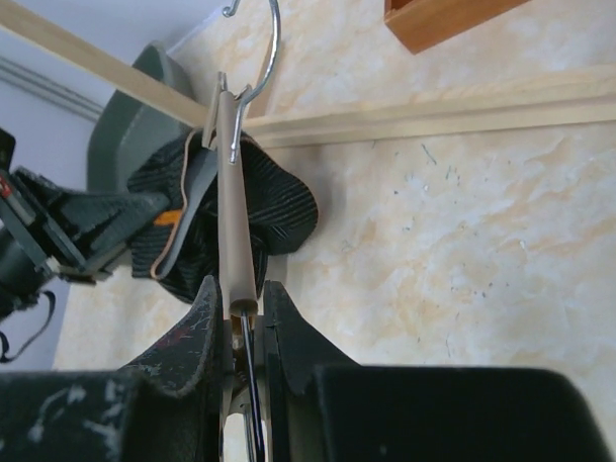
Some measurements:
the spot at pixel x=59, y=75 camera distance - 84.7 cm
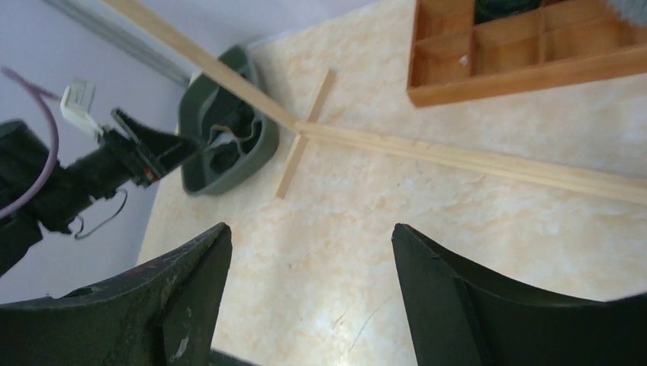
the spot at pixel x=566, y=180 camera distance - 38.0 cm
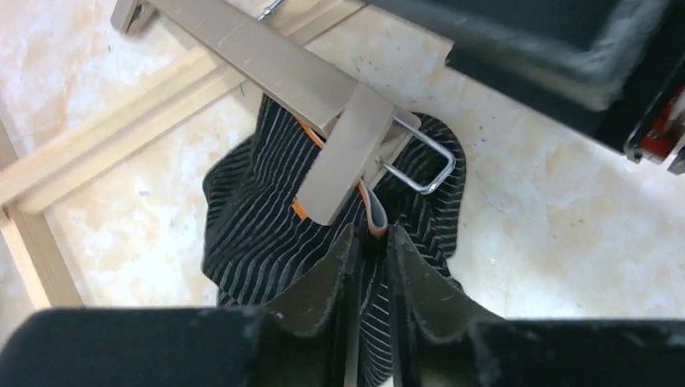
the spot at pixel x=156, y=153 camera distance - 30.9 cm
